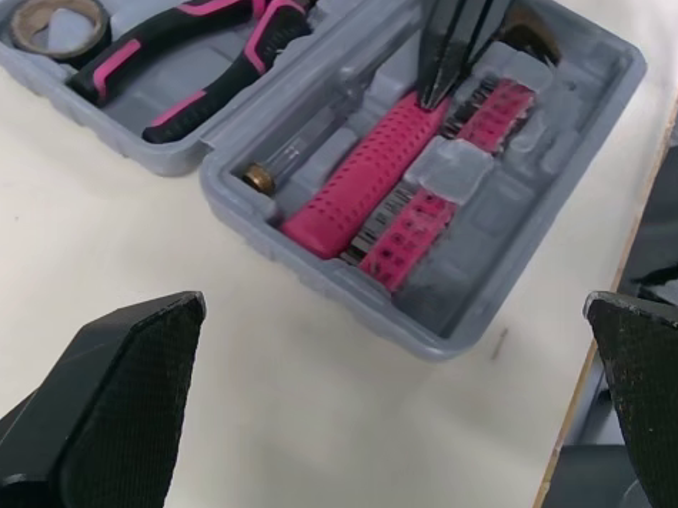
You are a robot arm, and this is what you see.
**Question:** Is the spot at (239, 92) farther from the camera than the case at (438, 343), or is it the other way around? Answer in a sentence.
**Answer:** Between the spot at (239, 92) and the case at (438, 343), the more distant from the lens is the spot at (239, 92).

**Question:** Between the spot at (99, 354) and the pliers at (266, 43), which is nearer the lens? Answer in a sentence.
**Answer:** Comparing the pliers at (266, 43) with the spot at (99, 354), the nearer to the camera is the spot at (99, 354).

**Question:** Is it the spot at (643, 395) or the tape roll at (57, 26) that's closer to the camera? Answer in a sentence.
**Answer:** Between the spot at (643, 395) and the tape roll at (57, 26), the one closer to the camera is the spot at (643, 395).

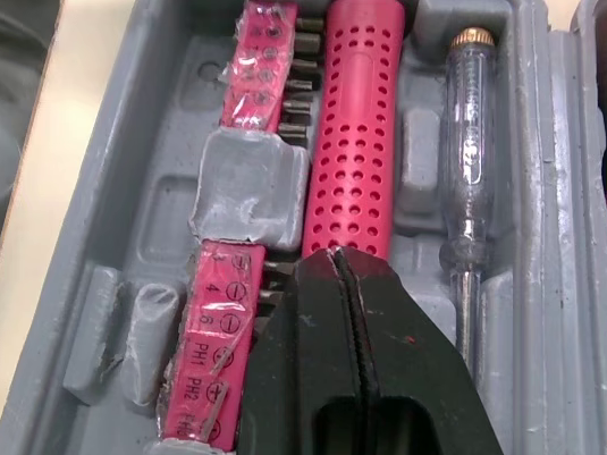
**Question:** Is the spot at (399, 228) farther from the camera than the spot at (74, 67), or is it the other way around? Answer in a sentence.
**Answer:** Between the spot at (399, 228) and the spot at (74, 67), the more distant from the lens is the spot at (74, 67).

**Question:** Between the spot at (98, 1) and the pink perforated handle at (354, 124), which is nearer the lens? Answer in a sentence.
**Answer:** Comparing the pink perforated handle at (354, 124) with the spot at (98, 1), the nearer to the camera is the pink perforated handle at (354, 124).

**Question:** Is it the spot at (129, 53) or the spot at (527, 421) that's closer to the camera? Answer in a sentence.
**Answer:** Between the spot at (129, 53) and the spot at (527, 421), the one closer to the camera is the spot at (527, 421).

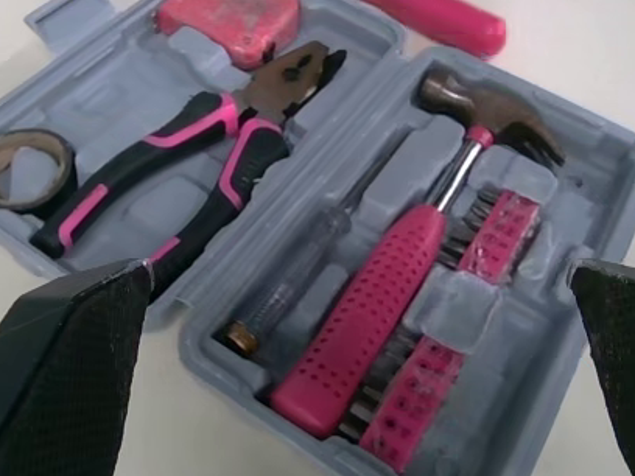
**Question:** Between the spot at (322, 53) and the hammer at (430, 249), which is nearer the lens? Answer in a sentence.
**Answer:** Comparing the hammer at (430, 249) with the spot at (322, 53), the nearer to the camera is the hammer at (430, 249).

